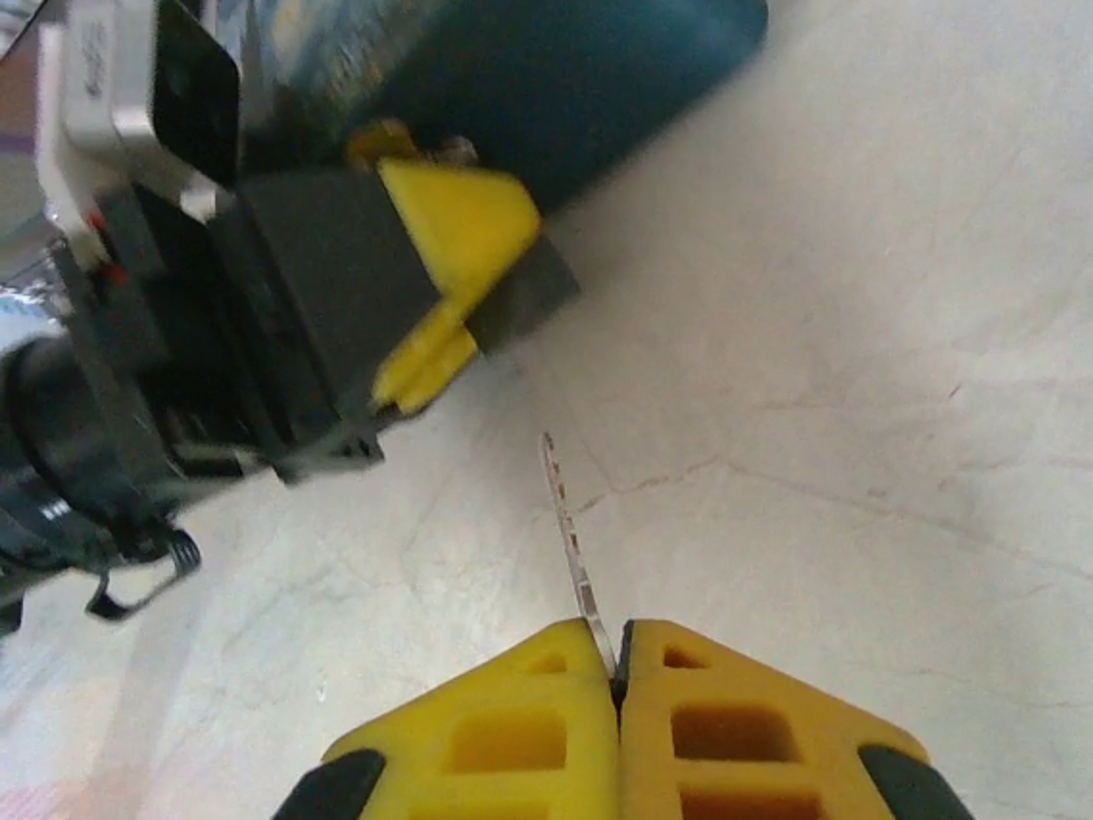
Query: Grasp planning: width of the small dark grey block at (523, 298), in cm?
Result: 1.5cm
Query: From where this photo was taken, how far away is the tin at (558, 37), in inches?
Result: 7.0in
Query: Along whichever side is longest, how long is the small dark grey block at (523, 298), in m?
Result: 0.031m
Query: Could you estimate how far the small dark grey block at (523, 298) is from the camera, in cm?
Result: 19.9cm
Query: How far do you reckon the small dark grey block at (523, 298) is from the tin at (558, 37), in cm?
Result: 6.4cm
